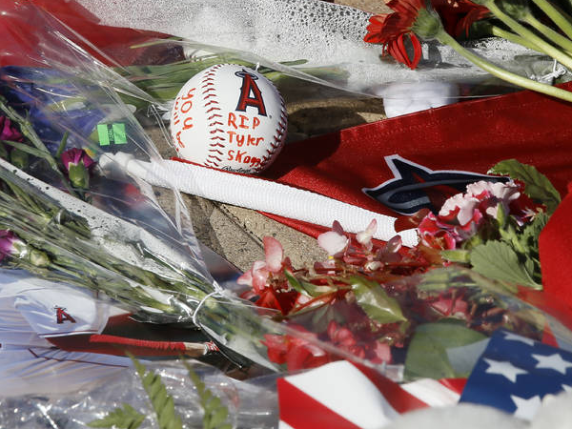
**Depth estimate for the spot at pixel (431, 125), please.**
925mm.

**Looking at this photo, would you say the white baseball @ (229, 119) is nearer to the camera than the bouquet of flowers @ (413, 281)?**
No.

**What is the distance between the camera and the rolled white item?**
835mm.

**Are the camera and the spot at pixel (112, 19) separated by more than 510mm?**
Yes.

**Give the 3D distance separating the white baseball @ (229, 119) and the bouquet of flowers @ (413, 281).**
256mm.

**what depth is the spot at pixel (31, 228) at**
694mm.

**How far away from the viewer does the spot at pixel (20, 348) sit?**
646mm.

